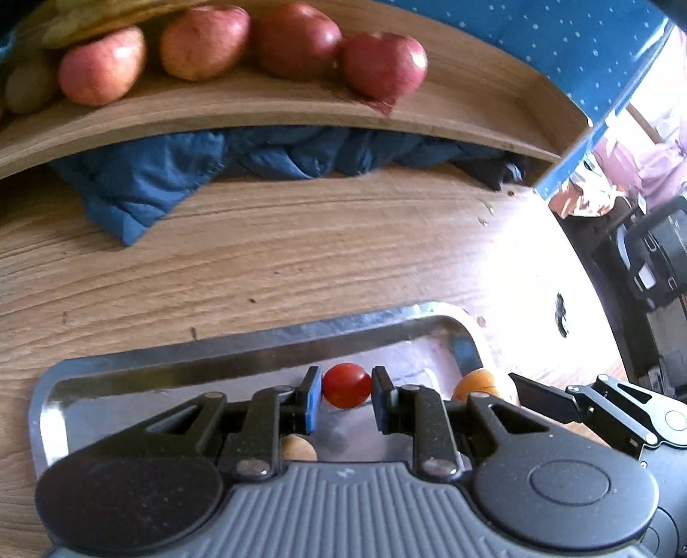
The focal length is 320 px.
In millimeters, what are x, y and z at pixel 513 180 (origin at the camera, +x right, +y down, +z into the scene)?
(222, -154, 358)

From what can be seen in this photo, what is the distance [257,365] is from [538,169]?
0.411m

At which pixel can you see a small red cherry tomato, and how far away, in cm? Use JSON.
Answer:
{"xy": [345, 385], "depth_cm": 14.4}

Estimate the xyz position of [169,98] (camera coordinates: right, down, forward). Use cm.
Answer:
(-11.9, -13.3, 15.8)

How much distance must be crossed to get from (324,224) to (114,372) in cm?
17.5

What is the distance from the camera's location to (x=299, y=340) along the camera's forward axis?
174 mm

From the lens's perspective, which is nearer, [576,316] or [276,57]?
[276,57]

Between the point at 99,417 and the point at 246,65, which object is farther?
the point at 246,65

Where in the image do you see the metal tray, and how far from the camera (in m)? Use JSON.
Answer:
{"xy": [257, 343], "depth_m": 0.166}

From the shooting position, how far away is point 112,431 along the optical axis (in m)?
0.127

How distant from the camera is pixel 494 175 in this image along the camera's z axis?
0.319 m

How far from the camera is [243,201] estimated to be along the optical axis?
220 mm

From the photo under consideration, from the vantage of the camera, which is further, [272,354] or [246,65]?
[246,65]

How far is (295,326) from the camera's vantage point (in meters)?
0.177

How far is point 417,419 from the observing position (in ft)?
0.265

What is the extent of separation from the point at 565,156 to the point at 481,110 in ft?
0.480

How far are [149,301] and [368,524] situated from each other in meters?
0.180

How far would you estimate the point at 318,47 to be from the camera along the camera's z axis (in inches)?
6.72

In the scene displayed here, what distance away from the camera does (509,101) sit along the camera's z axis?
1.088ft
